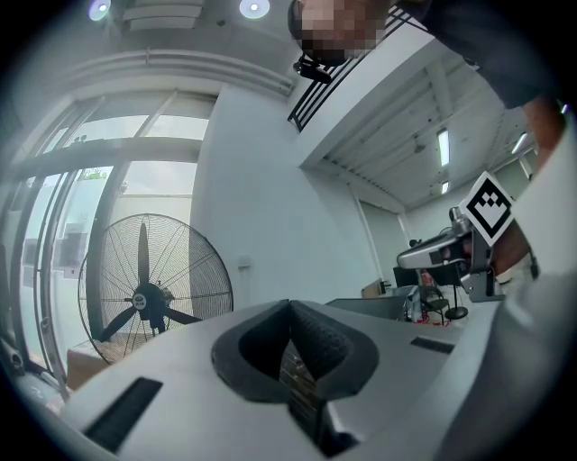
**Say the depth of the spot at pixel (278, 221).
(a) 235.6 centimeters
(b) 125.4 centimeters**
b

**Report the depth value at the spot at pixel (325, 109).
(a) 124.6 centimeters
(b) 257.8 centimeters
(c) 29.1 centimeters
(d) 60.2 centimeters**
a

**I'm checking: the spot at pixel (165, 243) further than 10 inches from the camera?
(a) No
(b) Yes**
b

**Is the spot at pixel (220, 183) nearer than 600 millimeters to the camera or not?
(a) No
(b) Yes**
a

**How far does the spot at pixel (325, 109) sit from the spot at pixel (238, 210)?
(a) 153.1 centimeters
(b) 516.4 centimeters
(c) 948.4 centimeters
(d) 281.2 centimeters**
a

